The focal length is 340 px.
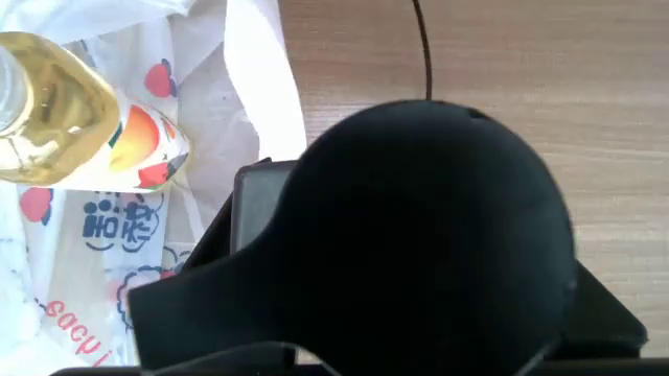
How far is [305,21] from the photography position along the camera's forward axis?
294 mm

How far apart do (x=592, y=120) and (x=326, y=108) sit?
257mm

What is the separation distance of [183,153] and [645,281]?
442 mm

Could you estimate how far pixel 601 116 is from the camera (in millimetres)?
324

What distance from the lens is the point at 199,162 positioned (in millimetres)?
295

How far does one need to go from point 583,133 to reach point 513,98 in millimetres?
79

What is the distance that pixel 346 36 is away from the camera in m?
0.299

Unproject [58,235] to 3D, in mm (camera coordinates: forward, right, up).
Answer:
(260, -215, -40)

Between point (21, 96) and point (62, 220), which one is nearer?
point (21, 96)

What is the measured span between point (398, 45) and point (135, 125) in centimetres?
22.5

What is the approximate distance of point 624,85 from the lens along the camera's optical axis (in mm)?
329

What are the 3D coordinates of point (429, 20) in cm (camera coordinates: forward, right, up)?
(31.3, 8.9, 15.3)

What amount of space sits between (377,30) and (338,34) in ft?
0.121

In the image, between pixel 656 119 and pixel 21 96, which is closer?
pixel 21 96

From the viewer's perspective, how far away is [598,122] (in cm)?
32.3

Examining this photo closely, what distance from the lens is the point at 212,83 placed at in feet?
0.979

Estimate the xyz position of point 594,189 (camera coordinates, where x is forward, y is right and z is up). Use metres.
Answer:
(0.319, 0.249, -0.005)

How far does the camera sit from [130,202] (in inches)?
10.96

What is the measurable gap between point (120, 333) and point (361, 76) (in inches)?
11.54

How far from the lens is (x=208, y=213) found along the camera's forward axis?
0.291 metres
